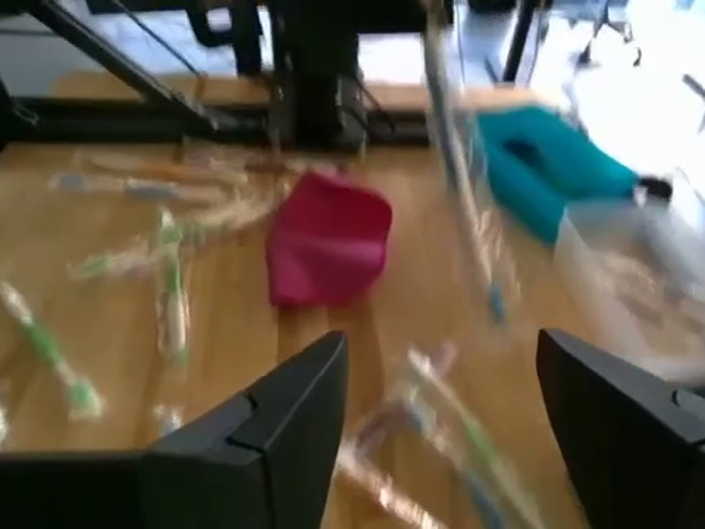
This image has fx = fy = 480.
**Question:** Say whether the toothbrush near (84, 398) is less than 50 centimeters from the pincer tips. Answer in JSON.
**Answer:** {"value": true}

